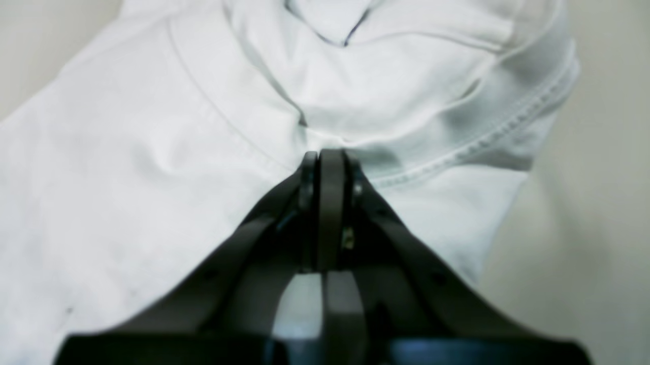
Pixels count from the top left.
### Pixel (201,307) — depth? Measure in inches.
Close to 2.1in.

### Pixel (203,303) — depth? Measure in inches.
Close to 2.1in.

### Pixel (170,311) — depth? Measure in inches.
Close to 2.1in.

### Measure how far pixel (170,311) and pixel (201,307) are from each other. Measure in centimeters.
They're about 0.6cm apart.

